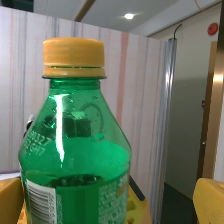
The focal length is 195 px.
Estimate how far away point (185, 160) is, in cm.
275.9
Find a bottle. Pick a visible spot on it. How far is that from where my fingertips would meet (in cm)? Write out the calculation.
Where the fingertips would meet: at (108, 187), depth ≈ 9.4 cm
Bottle: at (74, 163), depth ≈ 8.2 cm
Ahead = object depth − fingertip depth = 8.2 − 9.4 = -1.2 cm
Right of the fingertips ≈ -1.4 cm
Down from the fingertips ≈ -1.4 cm
Total distance = √(ahead² + right² + down²) = √((-1.2)² + (-1.4)² + (-1.4)²) = 2.3 cm
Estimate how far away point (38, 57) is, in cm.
73.7
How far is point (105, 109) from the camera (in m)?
0.095
